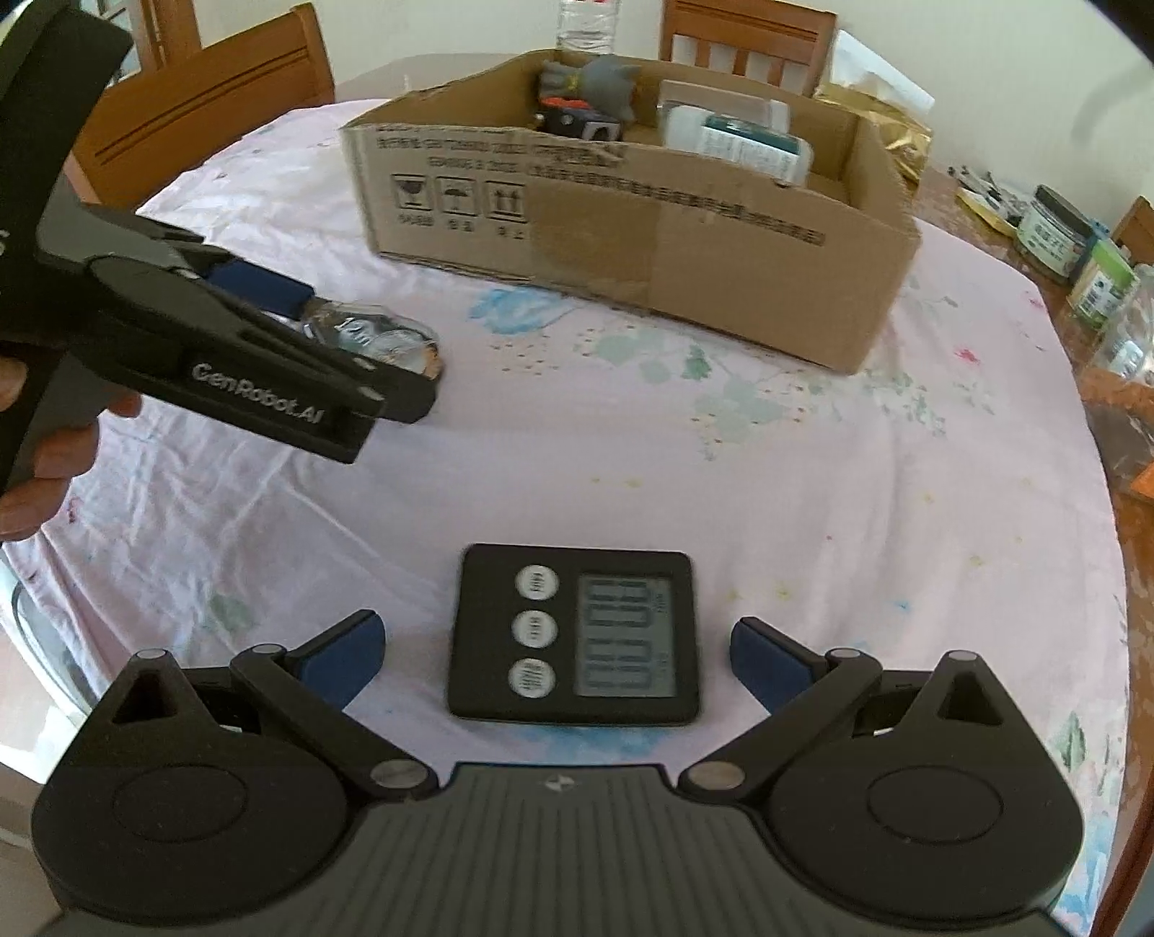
Query: Putting the dispenser into the spot the black digital timer currently occupies means moving it which way in the image, right or left?
Result: right
Query: If paint floods the photo upward from the bottom, does the black digital timer stay clear of it longer than the dispenser?
Result: no
Query: Which direction, right or left, would the black digital timer need to go to end up on the other side of the dispenser as seen by the camera?
Result: left
